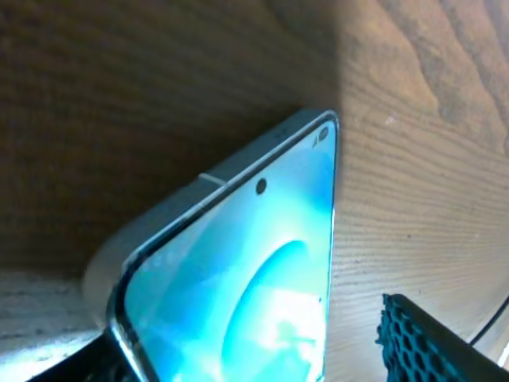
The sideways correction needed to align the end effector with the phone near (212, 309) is 13 mm to the left.
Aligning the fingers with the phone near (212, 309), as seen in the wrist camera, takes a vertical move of 16 mm up.
